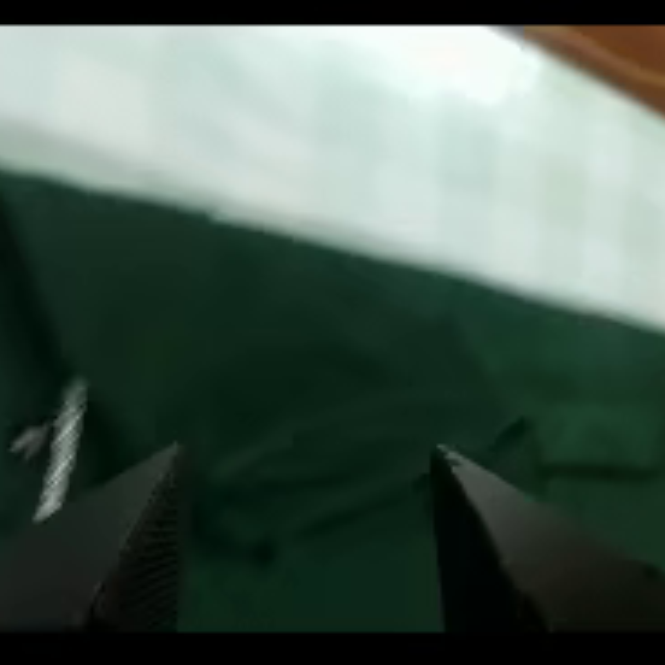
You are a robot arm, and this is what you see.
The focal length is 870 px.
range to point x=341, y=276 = 15 inches
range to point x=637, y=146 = 21 inches
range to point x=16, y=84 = 12 inches
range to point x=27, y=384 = 12 inches
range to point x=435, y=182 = 17 inches
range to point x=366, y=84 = 16 inches
